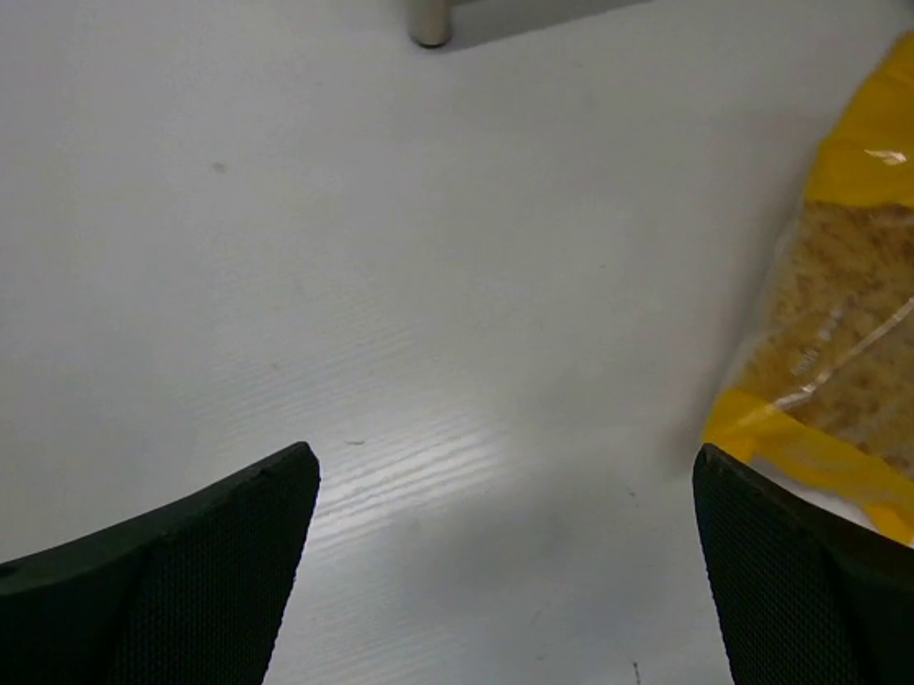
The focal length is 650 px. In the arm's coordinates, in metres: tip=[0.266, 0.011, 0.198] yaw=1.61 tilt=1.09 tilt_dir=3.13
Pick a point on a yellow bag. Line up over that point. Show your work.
Yellow bag: pixel (865, 384)
Where the gripper would land: (482, 490)
Offset right in the picture ≈ 0.163 m
Offset up in the picture ≈ 0.044 m
Picture right, in the arm's axes = (cos(yaw), sin(yaw)) = (cos(1.61), sin(1.61)) = (-0.039, 0.999)
Picture up, in the arm's axes = (-sin(yaw), cos(yaw)) = (-0.999, -0.039)
Move = offset right × picture right + offset up × picture up = 0.163 × (-0.039, 0.999) + 0.044 × (-0.999, -0.039) = (-0.050, 0.161) m
Goal = tip + move = (0.266, 0.011) + (-0.050, 0.161) = (0.216, 0.172) m
Length of the move = √((-0.050)² + 0.161²) = 0.169 m
Lined up to begin with (within 0.02 m)? 0.169 ≥ 0.02, so no
